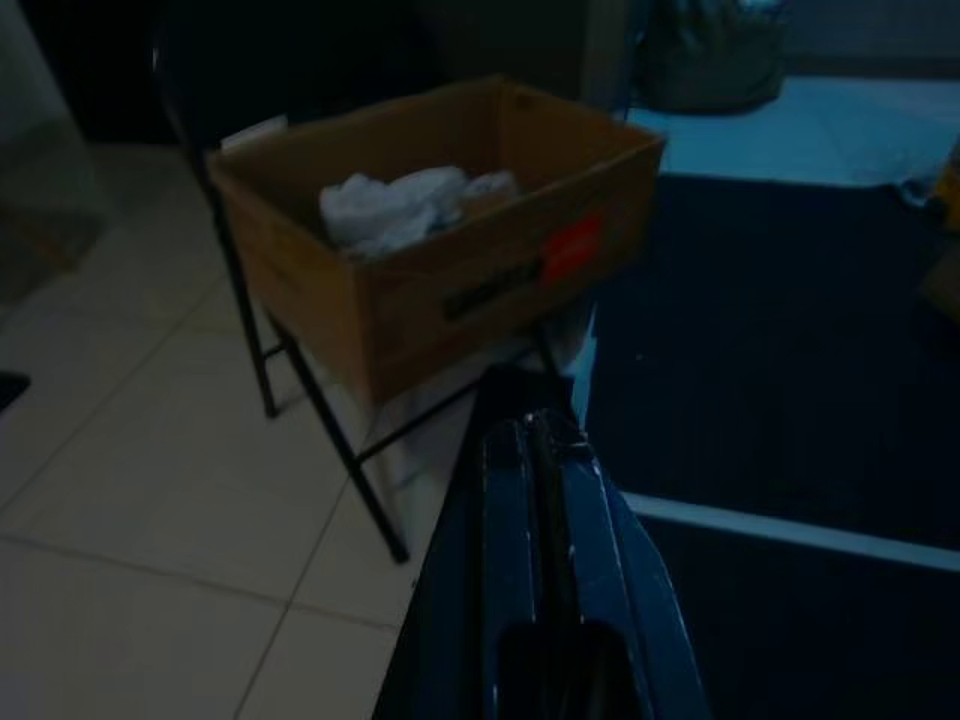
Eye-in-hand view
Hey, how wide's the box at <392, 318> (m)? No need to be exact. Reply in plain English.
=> For the box at <392, 318>, the width is 0.51 metres.
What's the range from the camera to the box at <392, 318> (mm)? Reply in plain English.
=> In this image, the depth of the box at <392, 318> is roughly 566 millimetres.
